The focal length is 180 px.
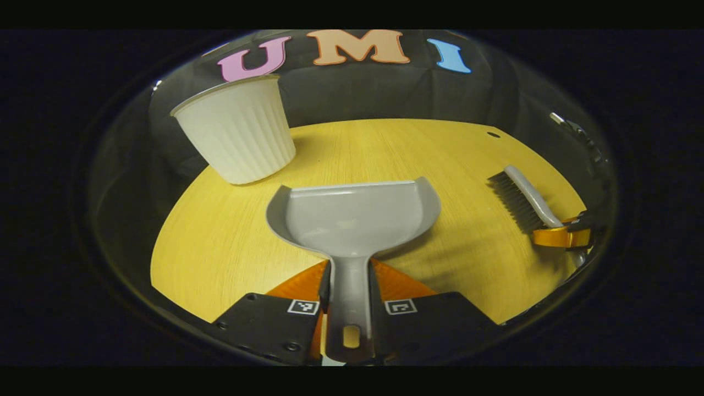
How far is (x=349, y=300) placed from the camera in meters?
0.103

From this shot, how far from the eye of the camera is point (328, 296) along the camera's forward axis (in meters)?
0.098

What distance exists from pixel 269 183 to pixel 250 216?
0.078 m

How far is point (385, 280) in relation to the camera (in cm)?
10.2

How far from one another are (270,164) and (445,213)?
26.7 cm

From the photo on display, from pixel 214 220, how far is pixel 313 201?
0.591ft

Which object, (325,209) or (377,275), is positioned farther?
(325,209)

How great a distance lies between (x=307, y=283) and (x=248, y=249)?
12.0cm

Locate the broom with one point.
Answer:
(522, 201)

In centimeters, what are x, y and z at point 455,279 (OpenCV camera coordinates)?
(9.9, 8.2, 12.6)

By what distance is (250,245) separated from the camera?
7.01 inches

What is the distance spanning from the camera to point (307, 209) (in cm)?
20.0

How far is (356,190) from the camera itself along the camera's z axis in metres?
0.210

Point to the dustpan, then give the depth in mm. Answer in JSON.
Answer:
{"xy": [352, 220], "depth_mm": 188}

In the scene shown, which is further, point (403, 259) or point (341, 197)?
point (341, 197)

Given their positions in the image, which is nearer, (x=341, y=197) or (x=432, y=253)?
(x=432, y=253)

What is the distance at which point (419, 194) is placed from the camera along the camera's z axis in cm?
19.9

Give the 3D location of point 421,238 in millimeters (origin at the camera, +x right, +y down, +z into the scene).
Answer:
(73, 42, 164)

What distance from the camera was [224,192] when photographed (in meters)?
0.264
